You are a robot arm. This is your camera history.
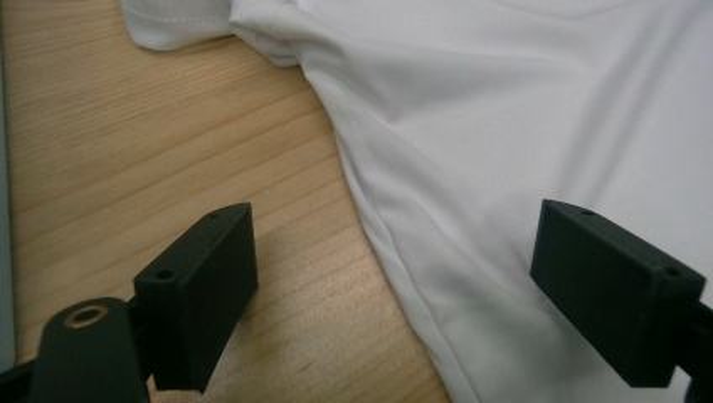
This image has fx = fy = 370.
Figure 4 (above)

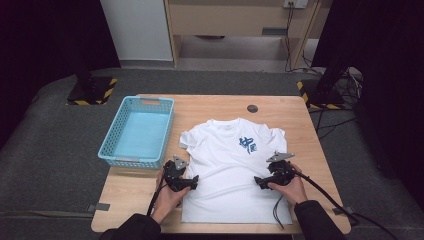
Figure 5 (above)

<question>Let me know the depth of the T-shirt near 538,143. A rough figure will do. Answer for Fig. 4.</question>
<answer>The T-shirt near 538,143 has a depth from the camera of 5 in.</answer>
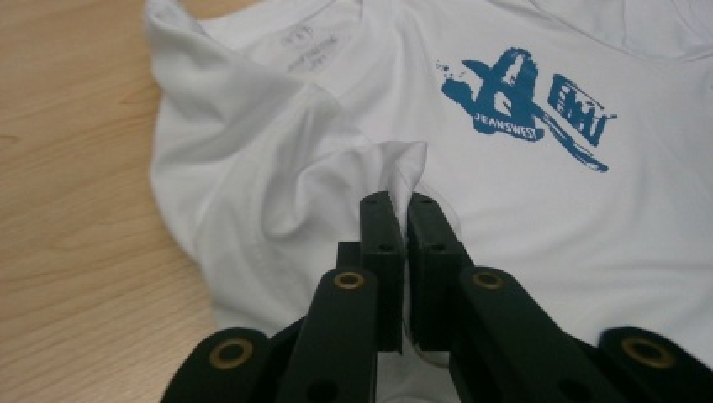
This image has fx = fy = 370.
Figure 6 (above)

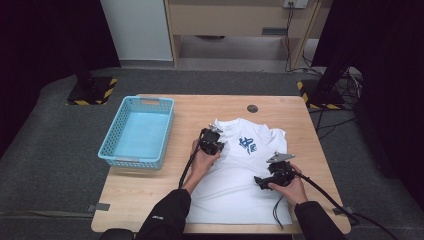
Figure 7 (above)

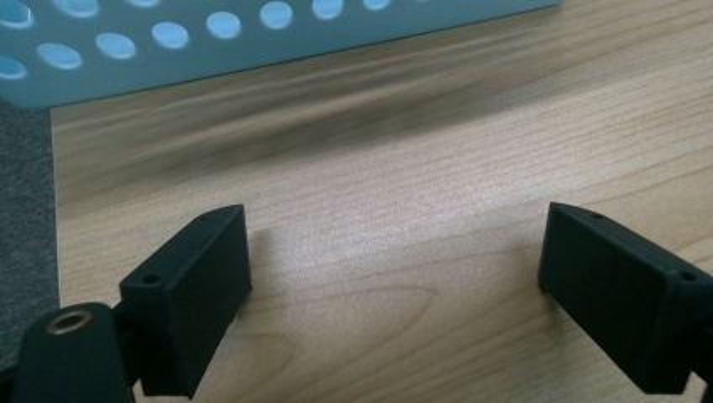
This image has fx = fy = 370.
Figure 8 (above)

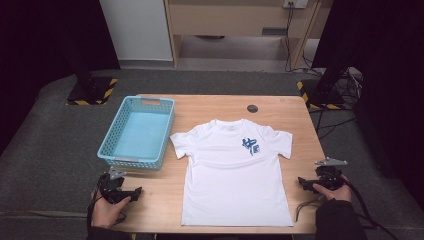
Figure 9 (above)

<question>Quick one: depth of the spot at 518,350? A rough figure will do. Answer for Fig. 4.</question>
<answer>The estimated depth of the spot at 518,350 from the camera is 4 in.</answer>
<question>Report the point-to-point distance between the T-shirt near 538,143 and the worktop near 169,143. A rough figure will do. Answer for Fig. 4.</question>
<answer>Between the T-shirt near 538,143 and the worktop near 169,143, the distance is 5 in.</answer>
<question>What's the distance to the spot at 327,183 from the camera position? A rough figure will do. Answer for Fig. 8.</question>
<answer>The depth of the spot at 327,183 is 5 in.</answer>
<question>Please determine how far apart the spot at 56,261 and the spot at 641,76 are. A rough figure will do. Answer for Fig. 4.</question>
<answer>The Euclidean distance from the spot at 56,261 to the spot at 641,76 measures 8 in.</answer>
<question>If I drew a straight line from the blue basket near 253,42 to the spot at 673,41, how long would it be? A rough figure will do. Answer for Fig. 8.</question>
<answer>The vector from the blue basket near 253,42 to the spot at 673,41 has a length of 6 in.</answer>
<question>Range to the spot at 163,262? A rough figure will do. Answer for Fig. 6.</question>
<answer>The camera is separated from the spot at 163,262 by 5 in.</answer>
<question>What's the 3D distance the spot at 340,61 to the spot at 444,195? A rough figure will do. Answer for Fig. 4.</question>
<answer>The spot at 340,61 and the spot at 444,195 are 2 in apart.</answer>
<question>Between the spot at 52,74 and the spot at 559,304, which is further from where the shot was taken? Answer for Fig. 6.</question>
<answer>Of the two, the spot at 559,304 and the spot at 52,74, the farther is the spot at 52,74.</answer>
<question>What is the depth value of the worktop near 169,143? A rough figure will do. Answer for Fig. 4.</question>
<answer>The estimated depth of the worktop near 169,143 from the camera is 5 in.</answer>
